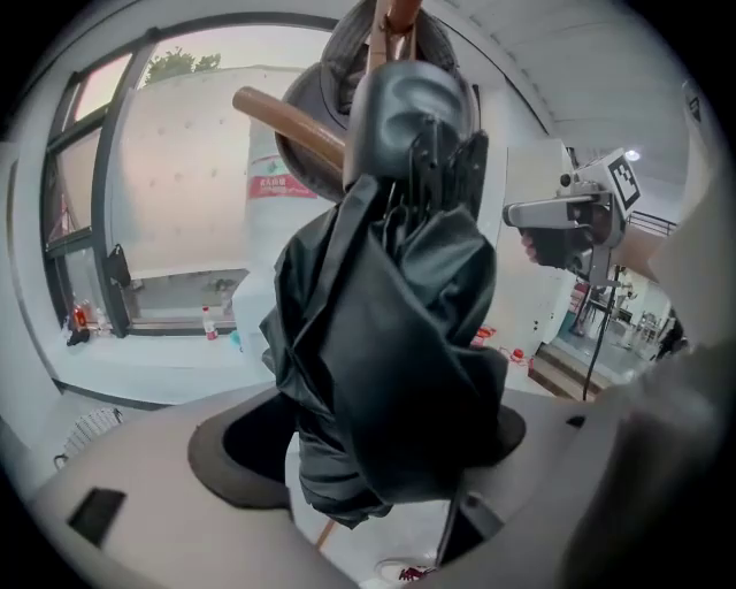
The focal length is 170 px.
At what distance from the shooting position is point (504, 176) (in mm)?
946

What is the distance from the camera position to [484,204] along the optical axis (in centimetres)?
104.2

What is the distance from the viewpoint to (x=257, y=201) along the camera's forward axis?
1.120ft

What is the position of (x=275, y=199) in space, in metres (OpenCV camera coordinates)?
(-0.213, -0.220, 0.346)

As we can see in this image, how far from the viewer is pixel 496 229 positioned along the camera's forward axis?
1080 millimetres

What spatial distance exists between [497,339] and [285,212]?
4.597 feet

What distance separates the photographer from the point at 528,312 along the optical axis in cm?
90.7

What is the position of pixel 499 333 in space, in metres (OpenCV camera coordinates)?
(0.963, 0.284, 1.069)

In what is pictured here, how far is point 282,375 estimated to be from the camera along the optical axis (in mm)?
84

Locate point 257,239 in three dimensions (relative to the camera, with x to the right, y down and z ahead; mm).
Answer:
(-270, -133, 374)

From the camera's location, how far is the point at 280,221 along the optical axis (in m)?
0.369

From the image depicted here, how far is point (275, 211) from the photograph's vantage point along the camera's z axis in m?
0.356

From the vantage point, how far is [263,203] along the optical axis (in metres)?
0.344
